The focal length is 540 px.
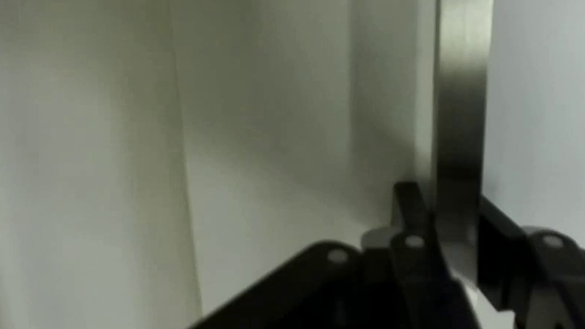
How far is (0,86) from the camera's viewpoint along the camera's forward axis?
208 mm

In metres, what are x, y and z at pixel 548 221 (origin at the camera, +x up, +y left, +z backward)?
(-0.020, -0.090, -0.183)

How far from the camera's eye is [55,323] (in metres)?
0.237

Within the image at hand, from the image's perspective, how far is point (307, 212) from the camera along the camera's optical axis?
193 millimetres

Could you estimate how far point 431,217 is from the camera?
141mm

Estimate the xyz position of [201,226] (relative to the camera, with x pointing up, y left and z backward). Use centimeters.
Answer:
(-2.3, 3.4, -20.5)

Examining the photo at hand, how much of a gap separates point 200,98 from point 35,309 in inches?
4.78

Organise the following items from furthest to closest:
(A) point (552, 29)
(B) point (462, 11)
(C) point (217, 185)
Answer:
(C) point (217, 185) > (A) point (552, 29) > (B) point (462, 11)

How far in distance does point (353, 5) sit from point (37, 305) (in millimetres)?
178

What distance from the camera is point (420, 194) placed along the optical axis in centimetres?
15.4

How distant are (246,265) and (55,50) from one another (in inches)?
4.06

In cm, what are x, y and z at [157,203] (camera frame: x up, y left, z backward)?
(-1.5, 5.1, -21.2)

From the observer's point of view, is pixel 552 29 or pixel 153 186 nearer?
pixel 552 29

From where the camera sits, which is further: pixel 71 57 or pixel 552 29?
pixel 71 57

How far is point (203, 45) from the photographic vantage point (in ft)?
0.607

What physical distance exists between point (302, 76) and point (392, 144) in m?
0.038

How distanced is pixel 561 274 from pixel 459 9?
7.0cm

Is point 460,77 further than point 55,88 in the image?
No

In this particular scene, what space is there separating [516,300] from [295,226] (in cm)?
10.0

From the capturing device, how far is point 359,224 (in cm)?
19.0

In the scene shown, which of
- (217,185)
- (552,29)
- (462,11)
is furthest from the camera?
(217,185)

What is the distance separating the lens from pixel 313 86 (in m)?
0.181

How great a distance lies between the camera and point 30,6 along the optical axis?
0.643ft
